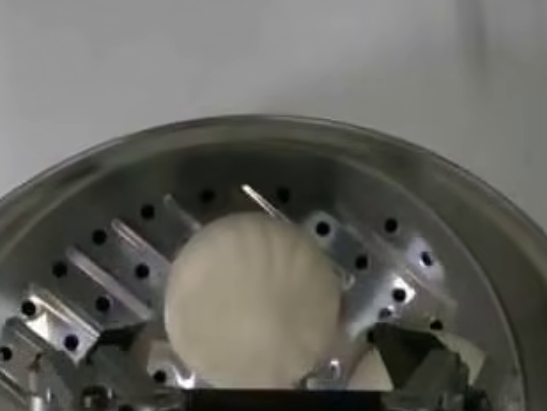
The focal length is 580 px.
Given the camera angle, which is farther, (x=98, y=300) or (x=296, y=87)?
(x=296, y=87)

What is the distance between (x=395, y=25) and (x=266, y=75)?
0.104 metres

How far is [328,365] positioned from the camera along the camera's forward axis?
28.4 cm

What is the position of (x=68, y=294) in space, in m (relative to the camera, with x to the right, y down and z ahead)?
(-0.094, 0.041, 0.260)

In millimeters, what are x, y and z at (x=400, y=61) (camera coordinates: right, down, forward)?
(93, -107, 433)

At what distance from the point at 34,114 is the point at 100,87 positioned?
0.158 feet

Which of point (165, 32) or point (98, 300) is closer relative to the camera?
point (98, 300)

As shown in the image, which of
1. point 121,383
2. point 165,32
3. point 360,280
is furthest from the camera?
point 165,32

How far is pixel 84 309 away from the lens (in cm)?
26.2

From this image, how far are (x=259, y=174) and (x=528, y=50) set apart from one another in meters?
0.292

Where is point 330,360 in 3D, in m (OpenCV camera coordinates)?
(0.027, 0.075, 0.284)

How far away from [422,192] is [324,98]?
17.4 cm

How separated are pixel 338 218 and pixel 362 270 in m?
0.028

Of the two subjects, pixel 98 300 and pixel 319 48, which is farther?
pixel 319 48

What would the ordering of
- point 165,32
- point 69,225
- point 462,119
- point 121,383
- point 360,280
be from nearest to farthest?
point 121,383, point 69,225, point 360,280, point 165,32, point 462,119

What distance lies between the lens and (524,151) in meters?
0.458

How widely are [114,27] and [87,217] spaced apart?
0.629 ft

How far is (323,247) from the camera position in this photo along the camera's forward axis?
0.913 feet

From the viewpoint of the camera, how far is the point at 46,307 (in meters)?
0.259

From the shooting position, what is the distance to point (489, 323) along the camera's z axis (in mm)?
288

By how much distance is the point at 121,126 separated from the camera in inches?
15.70

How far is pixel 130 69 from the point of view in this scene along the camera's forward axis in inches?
15.64

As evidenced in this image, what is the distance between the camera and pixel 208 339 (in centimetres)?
23.2
